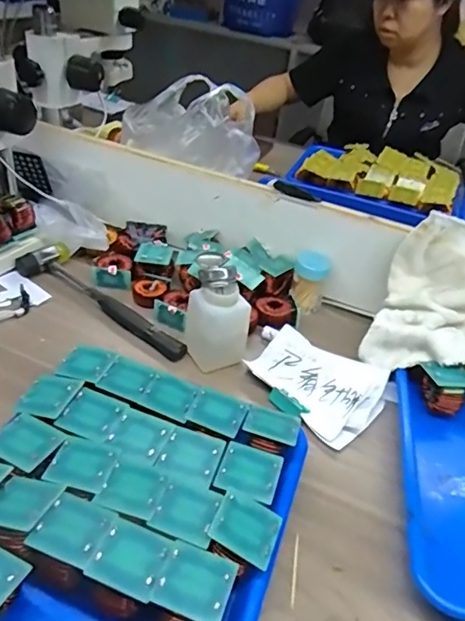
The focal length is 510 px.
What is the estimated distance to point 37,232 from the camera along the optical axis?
714 millimetres

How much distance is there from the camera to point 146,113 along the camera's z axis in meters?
0.819

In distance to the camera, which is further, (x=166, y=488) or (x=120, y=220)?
(x=120, y=220)

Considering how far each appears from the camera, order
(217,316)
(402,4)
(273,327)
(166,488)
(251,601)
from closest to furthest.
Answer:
(251,601), (166,488), (217,316), (273,327), (402,4)

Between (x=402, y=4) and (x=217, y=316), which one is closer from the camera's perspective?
(x=217, y=316)

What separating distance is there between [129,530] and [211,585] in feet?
0.226

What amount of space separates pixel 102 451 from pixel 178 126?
527mm

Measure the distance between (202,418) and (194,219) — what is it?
37.2 cm

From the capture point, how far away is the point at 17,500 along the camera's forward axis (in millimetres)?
375

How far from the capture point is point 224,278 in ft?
1.764

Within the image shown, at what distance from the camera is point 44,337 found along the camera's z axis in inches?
23.51

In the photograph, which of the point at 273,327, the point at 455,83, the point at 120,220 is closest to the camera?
the point at 273,327

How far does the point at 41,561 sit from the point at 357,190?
0.843 m

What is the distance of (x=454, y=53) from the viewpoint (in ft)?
3.976

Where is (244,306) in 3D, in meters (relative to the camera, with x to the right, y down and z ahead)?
(0.012, -0.004, 0.550)

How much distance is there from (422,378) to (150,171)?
465 millimetres

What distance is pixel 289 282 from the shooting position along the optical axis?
705 millimetres

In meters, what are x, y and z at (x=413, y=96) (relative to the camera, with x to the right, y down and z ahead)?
(0.444, -0.525, 1.266)

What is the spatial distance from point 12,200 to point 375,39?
98.9cm

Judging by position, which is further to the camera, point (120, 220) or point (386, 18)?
point (386, 18)

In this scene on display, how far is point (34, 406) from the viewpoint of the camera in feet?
1.464

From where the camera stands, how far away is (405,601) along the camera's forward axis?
39.2cm

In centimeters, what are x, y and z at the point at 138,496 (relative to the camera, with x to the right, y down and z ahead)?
(-7.1, 13.9, 38.4)
